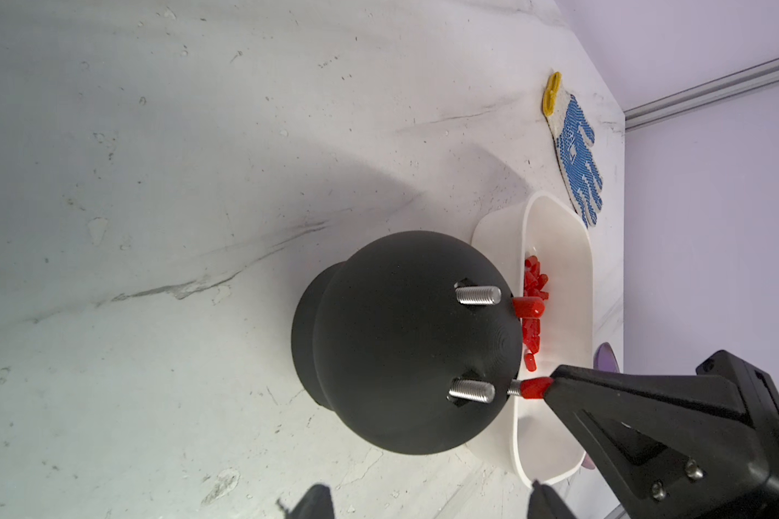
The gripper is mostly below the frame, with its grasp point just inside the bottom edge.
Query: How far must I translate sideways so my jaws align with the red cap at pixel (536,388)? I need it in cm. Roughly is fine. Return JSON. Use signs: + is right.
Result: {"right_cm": 5}
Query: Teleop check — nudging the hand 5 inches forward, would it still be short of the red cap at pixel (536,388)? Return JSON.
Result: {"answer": false}
